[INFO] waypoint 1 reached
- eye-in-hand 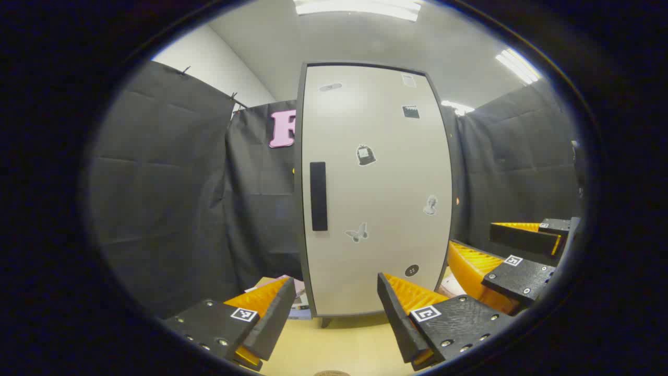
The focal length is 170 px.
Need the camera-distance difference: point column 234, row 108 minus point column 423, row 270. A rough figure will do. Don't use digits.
seventy-eight centimetres

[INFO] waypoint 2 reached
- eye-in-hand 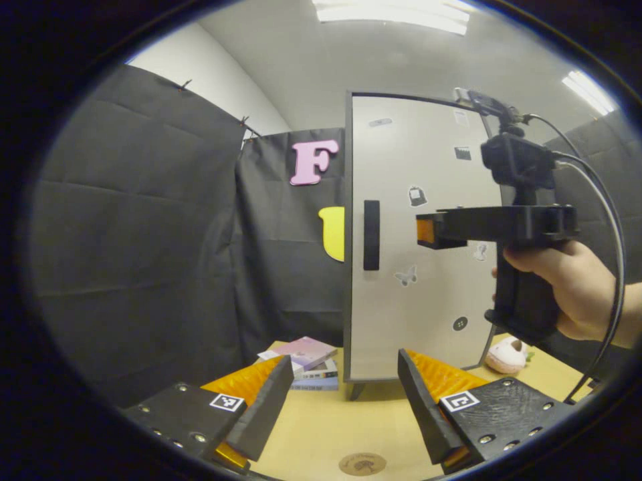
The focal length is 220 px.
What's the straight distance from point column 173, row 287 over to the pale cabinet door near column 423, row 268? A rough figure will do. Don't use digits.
one hundred one centimetres

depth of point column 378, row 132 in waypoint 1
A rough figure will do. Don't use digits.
thirty-seven centimetres

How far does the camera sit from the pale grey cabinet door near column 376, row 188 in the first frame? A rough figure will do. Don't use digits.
thirty-seven centimetres

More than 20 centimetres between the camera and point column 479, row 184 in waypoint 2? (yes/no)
yes

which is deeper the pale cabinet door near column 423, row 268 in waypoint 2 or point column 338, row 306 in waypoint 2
point column 338, row 306 in waypoint 2

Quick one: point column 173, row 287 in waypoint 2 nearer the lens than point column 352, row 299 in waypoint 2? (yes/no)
no

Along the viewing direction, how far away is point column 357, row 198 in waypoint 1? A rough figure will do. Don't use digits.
thirty-seven centimetres

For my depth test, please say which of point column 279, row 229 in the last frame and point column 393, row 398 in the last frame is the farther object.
point column 279, row 229 in the last frame

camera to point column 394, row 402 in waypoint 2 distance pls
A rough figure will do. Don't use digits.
forty-five centimetres

